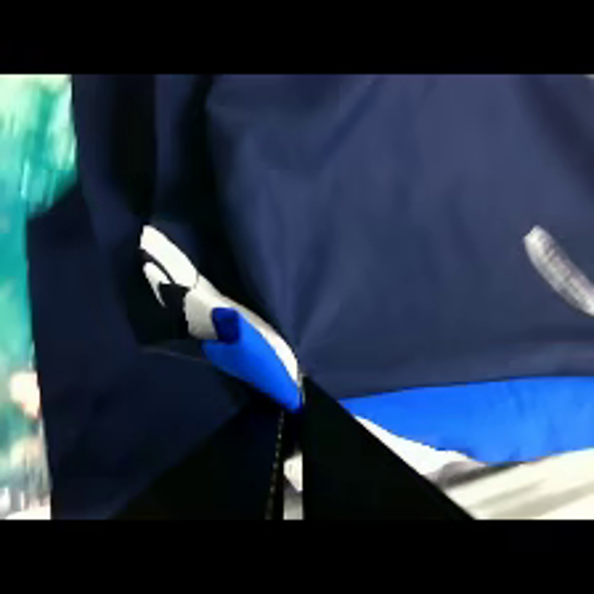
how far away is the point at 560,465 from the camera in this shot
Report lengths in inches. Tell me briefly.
Relative to the camera, the point at 560,465 sits at a depth of 18.7 in.
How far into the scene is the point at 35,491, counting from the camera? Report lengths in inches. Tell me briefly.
Along the camera's viewing axis, the point at 35,491 is 10.5 in out.
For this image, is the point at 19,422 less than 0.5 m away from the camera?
Yep
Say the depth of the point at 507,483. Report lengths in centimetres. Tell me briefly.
The camera is separated from the point at 507,483 by 45.1 cm.
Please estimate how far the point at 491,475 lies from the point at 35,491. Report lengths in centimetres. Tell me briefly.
The estimated distance from the point at 35,491 to the point at 491,475 is 30.9 cm.
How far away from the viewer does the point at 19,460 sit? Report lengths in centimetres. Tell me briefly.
From where the picture was taken, the point at 19,460 is about 26.2 cm away.
